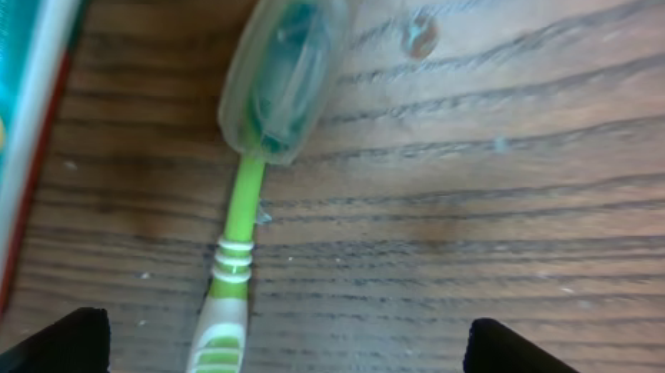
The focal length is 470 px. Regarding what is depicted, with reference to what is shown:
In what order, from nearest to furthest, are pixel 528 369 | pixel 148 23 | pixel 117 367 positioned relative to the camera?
pixel 528 369 → pixel 148 23 → pixel 117 367

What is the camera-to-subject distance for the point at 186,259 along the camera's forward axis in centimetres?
11.5

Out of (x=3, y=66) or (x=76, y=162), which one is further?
(x=76, y=162)

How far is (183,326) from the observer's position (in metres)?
0.121

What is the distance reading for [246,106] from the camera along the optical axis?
85 millimetres

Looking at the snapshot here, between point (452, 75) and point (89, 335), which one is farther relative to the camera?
point (452, 75)

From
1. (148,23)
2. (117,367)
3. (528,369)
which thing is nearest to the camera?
(528,369)

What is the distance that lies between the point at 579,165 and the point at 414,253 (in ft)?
0.144

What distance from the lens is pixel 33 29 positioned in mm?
86

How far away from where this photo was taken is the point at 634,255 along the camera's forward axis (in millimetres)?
123

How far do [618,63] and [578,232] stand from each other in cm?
4.0

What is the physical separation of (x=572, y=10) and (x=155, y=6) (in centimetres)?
9.1

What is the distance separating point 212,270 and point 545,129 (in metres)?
0.087

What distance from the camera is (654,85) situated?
11.1 centimetres

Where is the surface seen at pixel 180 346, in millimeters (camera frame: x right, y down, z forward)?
(-41, 43, 122)

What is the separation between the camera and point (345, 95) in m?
0.107

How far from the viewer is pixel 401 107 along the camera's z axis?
0.108 metres

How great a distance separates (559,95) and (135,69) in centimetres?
9.7

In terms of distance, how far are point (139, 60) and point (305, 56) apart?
43mm

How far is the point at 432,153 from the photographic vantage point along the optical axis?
0.112 m

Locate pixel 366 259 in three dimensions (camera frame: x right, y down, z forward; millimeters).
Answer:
(8, 18, 119)

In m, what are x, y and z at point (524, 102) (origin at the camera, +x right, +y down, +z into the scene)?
(0.043, -0.019, 0.110)
